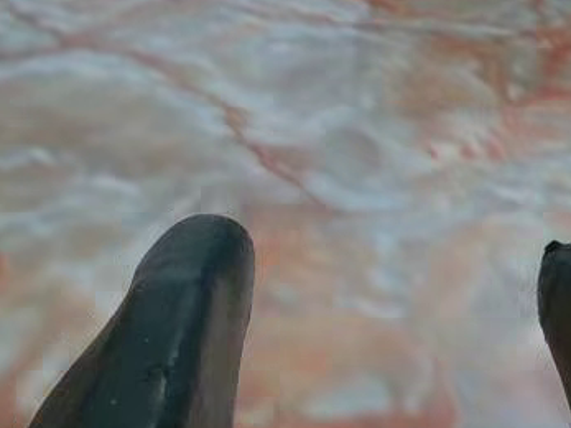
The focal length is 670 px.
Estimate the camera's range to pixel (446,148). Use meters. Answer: 0.420 meters.
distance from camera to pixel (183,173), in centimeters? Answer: 39.3 centimeters.
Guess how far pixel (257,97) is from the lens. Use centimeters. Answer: 48.4 centimeters.
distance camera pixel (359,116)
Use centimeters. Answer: 46.1 centimeters.
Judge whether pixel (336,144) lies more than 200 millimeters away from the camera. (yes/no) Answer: Yes.
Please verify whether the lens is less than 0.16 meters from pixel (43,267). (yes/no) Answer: No.
